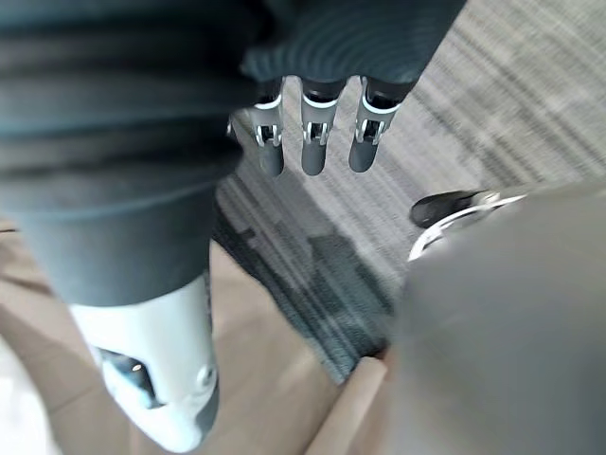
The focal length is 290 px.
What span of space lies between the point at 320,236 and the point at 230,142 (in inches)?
23.42

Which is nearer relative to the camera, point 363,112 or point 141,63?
point 141,63

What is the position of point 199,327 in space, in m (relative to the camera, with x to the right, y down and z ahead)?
(-0.026, 0.024, 0.077)

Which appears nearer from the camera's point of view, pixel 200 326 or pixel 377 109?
pixel 200 326

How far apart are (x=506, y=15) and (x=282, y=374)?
695 mm

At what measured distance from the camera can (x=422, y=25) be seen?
2.50 inches

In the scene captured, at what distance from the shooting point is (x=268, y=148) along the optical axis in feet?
0.564

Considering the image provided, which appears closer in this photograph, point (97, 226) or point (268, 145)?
point (97, 226)

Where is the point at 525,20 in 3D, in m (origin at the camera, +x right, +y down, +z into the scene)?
(0.388, -0.369, 0.472)

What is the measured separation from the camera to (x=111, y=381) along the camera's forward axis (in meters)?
0.075

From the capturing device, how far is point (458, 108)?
0.523 metres

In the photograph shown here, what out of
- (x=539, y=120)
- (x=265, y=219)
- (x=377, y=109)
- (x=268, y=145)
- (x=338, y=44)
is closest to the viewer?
(x=338, y=44)

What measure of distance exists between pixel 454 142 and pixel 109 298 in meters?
0.607

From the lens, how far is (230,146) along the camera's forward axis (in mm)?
62

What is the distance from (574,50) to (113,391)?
28.20 inches

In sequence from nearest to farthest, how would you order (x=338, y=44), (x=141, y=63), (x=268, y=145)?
(x=141, y=63), (x=338, y=44), (x=268, y=145)

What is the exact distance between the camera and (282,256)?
0.697 m

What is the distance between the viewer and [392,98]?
116 millimetres

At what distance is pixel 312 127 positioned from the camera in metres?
0.161

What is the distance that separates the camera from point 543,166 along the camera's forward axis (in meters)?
0.483

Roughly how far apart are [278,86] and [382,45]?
54mm

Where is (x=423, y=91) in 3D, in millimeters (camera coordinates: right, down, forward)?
(244, -280, 544)

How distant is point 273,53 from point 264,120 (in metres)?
0.092
